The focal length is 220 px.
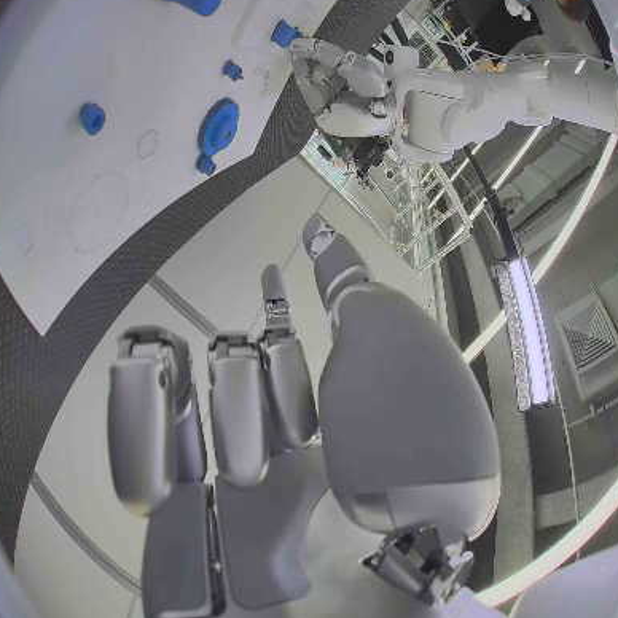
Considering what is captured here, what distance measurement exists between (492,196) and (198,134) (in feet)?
2.82

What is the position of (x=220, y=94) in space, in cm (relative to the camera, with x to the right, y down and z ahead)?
(-10.3, -19.3, 19.0)

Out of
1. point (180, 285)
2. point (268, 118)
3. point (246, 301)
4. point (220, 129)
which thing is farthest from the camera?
point (246, 301)

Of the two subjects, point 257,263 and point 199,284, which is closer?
point 199,284

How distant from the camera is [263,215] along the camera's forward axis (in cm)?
123.3

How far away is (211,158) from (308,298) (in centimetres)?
116.1

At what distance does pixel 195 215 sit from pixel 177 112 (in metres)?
0.21

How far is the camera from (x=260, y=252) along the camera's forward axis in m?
1.25

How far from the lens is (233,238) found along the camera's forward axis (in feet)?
3.67

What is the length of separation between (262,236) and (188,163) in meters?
1.04

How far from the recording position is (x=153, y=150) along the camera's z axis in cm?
15.8

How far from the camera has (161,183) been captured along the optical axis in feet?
0.66

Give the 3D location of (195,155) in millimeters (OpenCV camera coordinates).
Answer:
(-145, -155, 228)

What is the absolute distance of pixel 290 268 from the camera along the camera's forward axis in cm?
141.5

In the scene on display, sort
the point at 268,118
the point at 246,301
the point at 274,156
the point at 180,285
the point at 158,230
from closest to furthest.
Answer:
1. the point at 158,230
2. the point at 268,118
3. the point at 274,156
4. the point at 180,285
5. the point at 246,301

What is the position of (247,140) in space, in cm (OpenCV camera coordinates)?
(-11.1, -23.8, 33.4)

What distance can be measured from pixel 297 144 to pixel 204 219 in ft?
1.37

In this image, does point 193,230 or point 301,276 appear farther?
point 301,276

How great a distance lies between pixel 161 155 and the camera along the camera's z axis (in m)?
0.17

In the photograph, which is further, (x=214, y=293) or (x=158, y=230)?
(x=214, y=293)

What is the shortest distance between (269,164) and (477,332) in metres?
2.62

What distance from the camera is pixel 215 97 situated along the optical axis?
0.19 metres

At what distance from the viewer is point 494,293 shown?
2.00m
